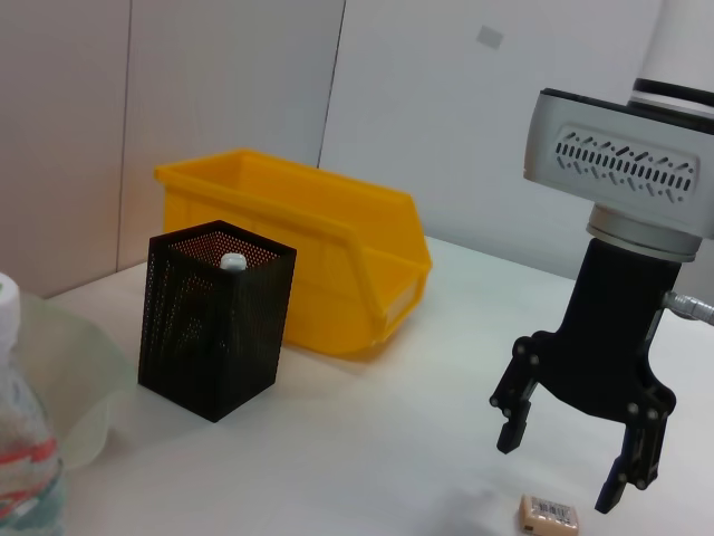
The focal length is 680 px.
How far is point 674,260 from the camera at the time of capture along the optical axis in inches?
12.51

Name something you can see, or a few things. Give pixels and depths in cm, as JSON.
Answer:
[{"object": "eraser", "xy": [548, 516], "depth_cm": 40.7}]

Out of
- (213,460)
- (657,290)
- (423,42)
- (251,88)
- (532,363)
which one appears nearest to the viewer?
(657,290)

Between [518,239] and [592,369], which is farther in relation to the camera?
[518,239]

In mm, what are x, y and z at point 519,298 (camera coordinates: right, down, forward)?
(192, 31, 770)

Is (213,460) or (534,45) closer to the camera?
(213,460)

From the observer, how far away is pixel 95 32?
1.747 feet

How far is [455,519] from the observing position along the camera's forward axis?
41.0 cm

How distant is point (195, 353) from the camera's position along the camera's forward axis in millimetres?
447

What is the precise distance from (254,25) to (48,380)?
0.455 metres

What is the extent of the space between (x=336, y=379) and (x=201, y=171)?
22.4 centimetres

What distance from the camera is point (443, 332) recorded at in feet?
2.140

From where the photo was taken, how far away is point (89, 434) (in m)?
0.353

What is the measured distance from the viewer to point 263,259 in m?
0.487

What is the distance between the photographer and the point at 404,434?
482mm

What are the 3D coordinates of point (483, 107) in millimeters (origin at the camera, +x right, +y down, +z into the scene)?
(174, -213, 889)

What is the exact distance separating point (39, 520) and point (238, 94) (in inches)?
23.16

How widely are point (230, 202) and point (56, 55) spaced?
0.537 feet
